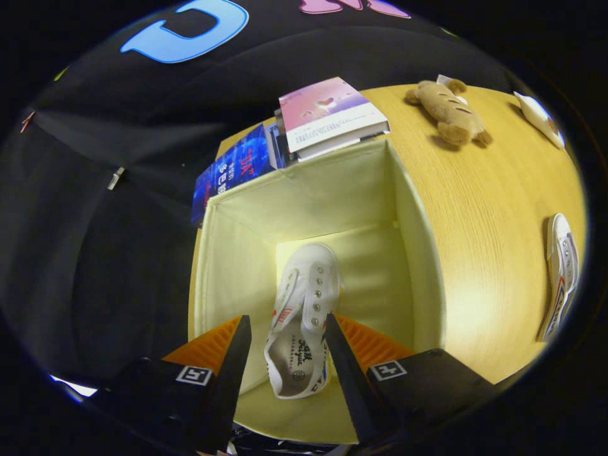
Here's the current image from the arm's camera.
Prompt: What's the range from the camera to the spot at (254, 196)? Tell me briefly.
Response: It's 21.0 cm away.

Prompt: What's the range from the camera to the spot at (367, 187)? Tell me briefly.
Response: It's 20.2 cm away.

Prompt: What's the range from the camera to the spot at (349, 185)? Tell me briefly.
Response: It's 19.7 cm away.

Prompt: What's the range from the camera to the spot at (139, 160)? Tell me briefly.
Response: It's 61.2 cm away.

